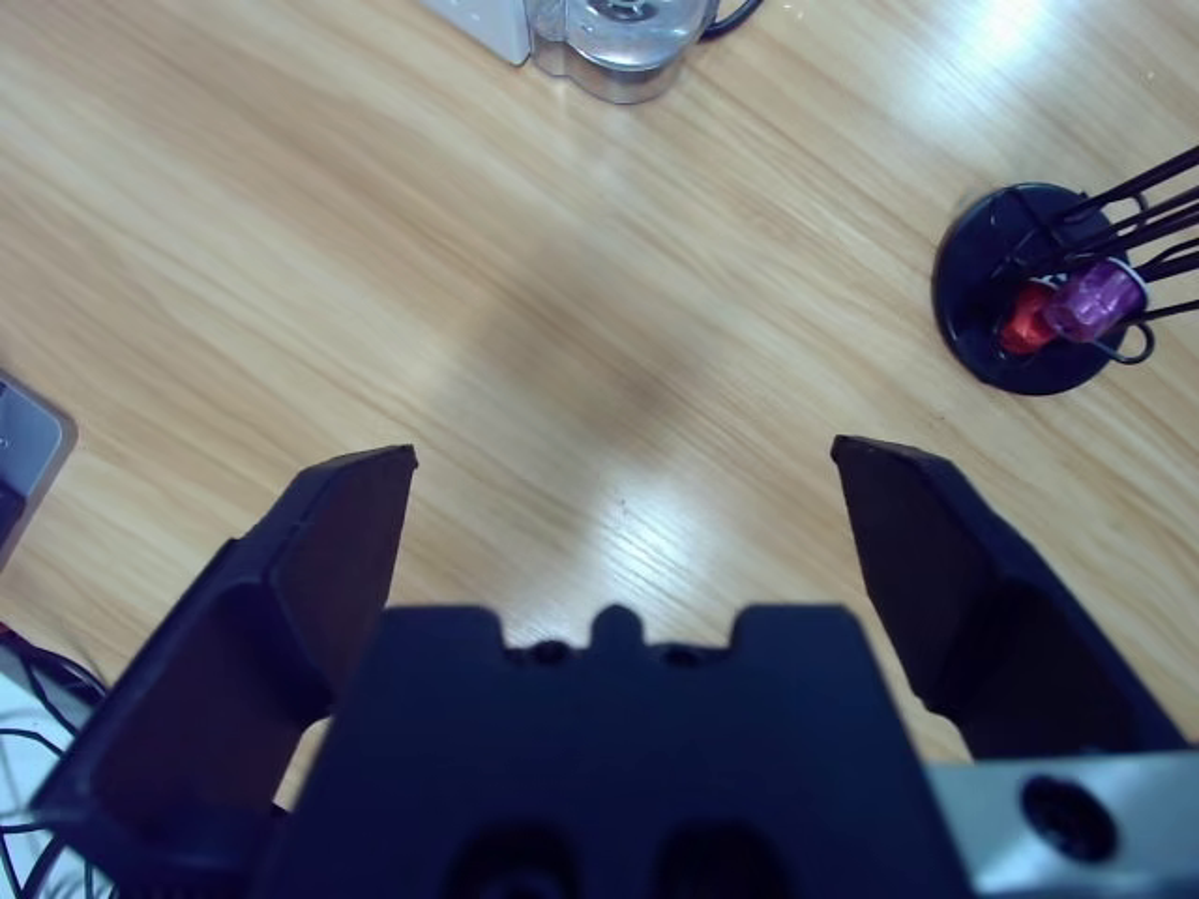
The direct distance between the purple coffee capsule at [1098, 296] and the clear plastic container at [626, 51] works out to 22.7 cm.
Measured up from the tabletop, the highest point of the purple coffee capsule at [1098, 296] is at 7.7 cm.
